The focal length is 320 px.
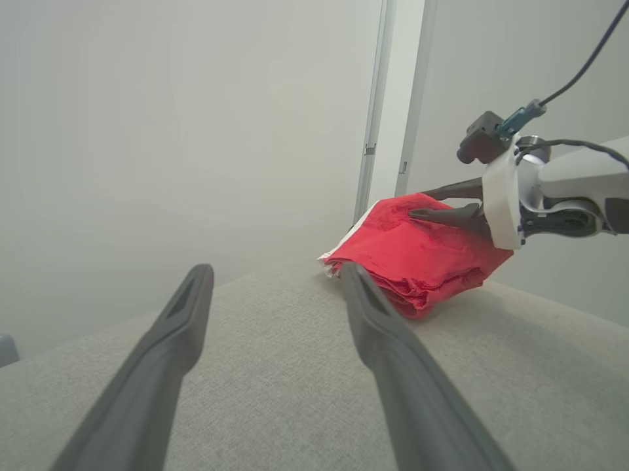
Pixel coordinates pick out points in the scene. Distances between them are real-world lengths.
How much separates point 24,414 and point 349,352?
244mm

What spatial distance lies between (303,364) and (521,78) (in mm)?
810

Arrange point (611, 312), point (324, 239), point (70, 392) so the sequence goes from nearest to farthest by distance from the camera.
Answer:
point (70, 392) → point (611, 312) → point (324, 239)

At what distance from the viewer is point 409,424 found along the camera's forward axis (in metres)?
0.061

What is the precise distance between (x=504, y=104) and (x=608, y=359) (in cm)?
63.5

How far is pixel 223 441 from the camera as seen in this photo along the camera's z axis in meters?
0.185

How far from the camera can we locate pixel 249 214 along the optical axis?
77.6 cm

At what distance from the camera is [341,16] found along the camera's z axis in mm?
814

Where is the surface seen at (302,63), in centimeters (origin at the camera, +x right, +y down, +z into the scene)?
(-2.9, -40.6, 76.7)

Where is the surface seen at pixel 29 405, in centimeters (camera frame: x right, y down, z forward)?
(-19.5, 11.7, 19.0)

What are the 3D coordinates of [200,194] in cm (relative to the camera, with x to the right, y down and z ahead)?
(-23.8, -8.6, 65.6)

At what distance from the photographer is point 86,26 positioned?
43.4cm

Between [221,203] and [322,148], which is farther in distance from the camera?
[322,148]

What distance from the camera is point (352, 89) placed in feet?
3.065

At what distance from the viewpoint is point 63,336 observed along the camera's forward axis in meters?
0.516

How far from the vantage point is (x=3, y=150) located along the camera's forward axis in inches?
15.54

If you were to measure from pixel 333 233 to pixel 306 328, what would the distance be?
2.499ft

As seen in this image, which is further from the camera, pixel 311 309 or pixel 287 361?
pixel 311 309

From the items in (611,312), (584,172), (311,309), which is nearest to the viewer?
(584,172)

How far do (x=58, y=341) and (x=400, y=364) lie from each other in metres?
0.666

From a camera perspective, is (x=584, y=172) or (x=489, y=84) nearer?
(x=584, y=172)

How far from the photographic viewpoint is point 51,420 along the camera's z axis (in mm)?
181
